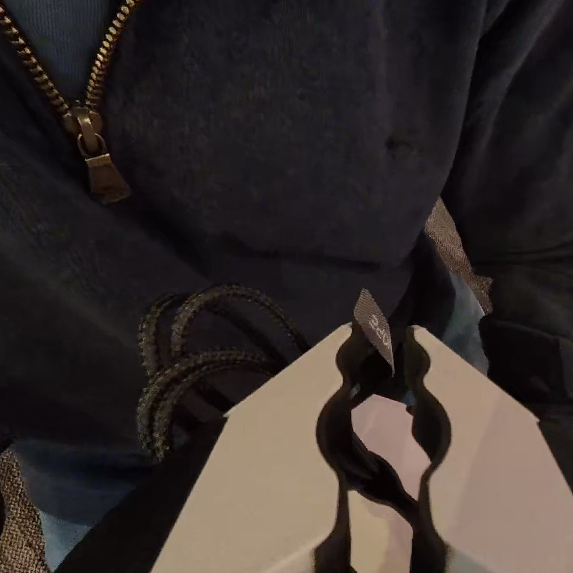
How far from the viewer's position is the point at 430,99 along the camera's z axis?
0.220 metres

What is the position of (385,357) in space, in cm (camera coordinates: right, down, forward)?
(3.0, 2.2, 13.2)

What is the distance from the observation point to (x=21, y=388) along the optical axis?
8.81 inches

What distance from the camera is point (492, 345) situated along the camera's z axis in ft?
1.010

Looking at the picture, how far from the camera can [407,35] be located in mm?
201

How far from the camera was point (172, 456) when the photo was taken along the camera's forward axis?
0.285ft

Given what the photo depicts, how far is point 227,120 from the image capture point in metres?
0.190

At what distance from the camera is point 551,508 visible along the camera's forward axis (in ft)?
0.207

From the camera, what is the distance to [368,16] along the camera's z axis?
0.602 ft

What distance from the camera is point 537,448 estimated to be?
0.076 meters
